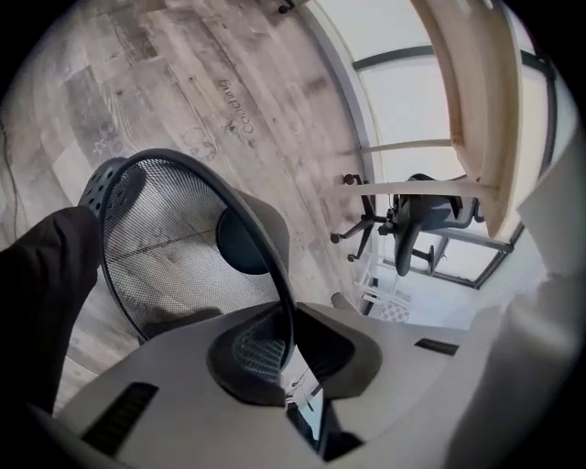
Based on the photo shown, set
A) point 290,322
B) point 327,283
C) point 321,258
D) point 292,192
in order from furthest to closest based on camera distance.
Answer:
point 327,283 > point 321,258 > point 292,192 > point 290,322

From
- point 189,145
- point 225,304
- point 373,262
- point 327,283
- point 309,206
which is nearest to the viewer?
point 189,145

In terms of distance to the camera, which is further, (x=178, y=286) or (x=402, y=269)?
(x=402, y=269)

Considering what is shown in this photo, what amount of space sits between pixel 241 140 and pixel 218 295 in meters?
0.500

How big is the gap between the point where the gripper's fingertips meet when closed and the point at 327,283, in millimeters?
903

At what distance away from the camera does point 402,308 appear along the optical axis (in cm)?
144.9

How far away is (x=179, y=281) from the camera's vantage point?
0.322m

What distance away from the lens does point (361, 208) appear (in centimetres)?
110.3

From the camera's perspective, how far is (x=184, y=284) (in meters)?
0.331

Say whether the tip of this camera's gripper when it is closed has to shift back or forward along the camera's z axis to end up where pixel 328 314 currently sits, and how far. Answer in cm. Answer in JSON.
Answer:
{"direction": "back", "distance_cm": 2.8}

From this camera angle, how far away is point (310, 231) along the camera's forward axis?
2.218ft

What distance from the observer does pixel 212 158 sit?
1.063 feet

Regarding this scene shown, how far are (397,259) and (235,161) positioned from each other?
0.881 meters

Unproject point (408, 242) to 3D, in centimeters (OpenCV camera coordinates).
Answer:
(55.7, 3.2, 53.0)

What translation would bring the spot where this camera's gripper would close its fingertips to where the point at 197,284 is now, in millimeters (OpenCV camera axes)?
(-284, 94, 249)

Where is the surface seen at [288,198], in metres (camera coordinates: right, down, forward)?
(-0.002, -0.147, 0.538)

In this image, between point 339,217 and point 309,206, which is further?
point 339,217

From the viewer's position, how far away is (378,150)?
81.8 cm

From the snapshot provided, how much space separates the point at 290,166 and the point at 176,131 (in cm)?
39.8

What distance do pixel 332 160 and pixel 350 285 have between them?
117.6cm

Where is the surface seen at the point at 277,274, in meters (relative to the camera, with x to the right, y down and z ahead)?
(-0.007, 0.025, 0.086)

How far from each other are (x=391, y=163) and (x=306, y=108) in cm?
111.2

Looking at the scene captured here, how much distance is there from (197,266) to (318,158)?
66.5 cm

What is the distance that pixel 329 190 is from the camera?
2.050 feet

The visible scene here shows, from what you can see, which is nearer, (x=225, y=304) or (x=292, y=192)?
(x=225, y=304)

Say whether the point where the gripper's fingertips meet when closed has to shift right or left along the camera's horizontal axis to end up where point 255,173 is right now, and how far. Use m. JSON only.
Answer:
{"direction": "left", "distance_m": 0.117}

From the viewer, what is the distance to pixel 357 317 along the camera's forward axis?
7.4 centimetres
